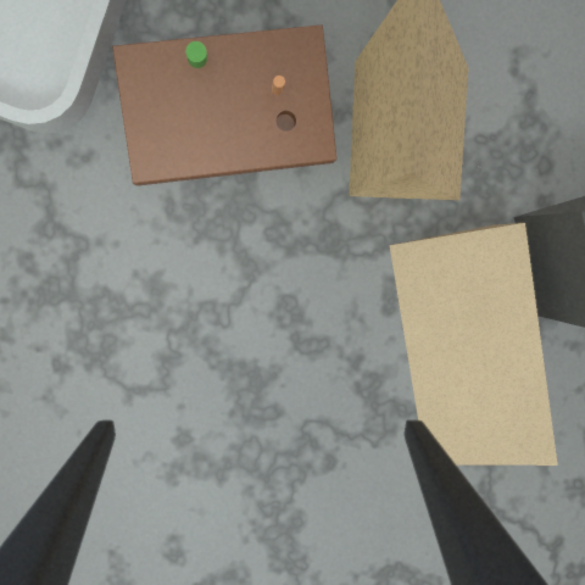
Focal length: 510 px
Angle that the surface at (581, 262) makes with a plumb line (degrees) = 0 degrees
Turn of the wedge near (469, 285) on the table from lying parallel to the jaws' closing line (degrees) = 79 degrees
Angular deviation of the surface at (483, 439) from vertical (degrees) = 63 degrees
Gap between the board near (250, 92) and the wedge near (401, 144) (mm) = 10 millimeters
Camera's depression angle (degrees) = 81 degrees
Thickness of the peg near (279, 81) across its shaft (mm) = 6 millimeters
